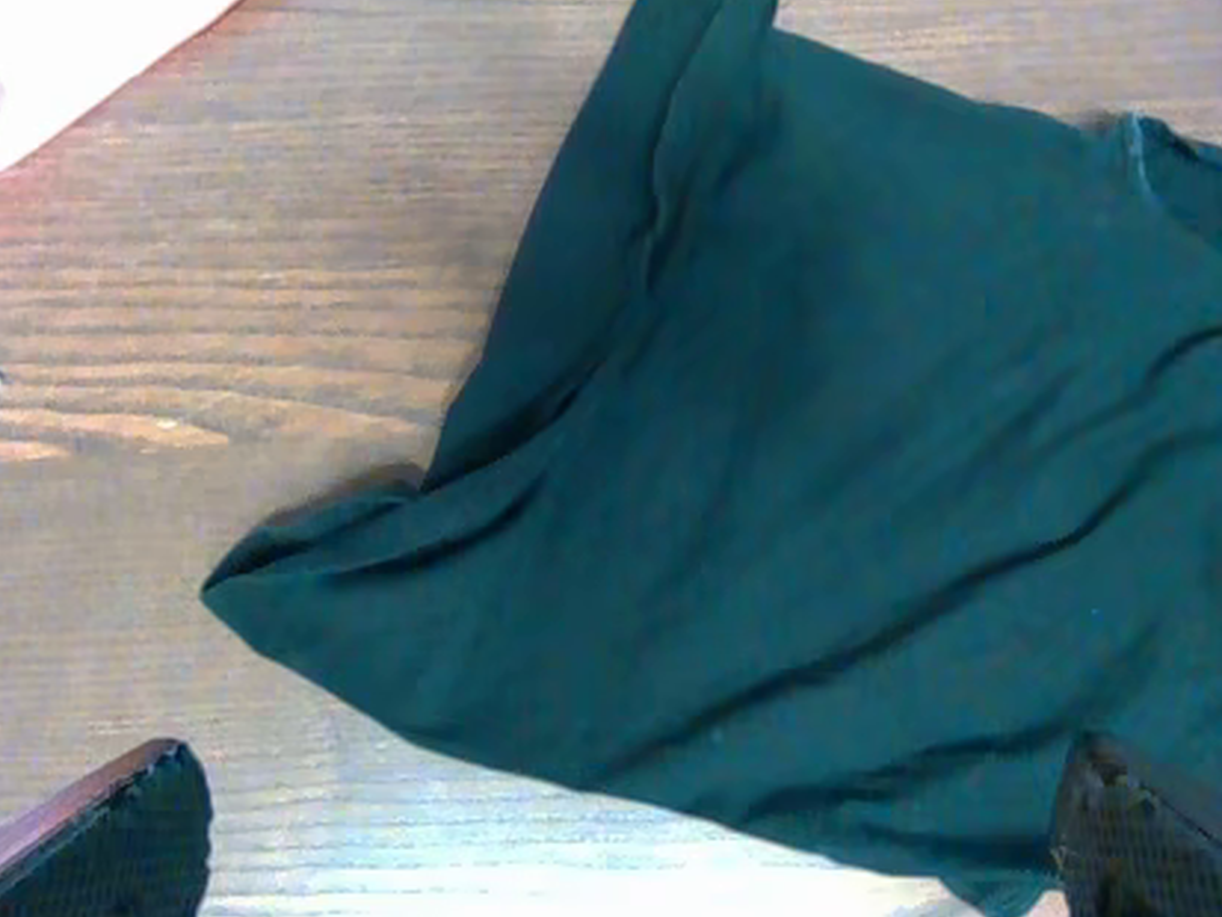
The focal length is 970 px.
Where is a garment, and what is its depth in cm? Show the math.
Location: (992, 415)
Edge pixels: (775, 838), (1013, 110)
Apparent span = sqrt((1013 - 775)^2 + (838 - 110)^2) = 766 px
Actual span: about 31.7 cm
Distance = focal length * actual span / apparent span = 970 * 31.7 / 766 = 40.1 cm
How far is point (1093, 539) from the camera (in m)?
0.37
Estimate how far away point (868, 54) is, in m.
0.42
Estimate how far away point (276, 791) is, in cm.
33.6
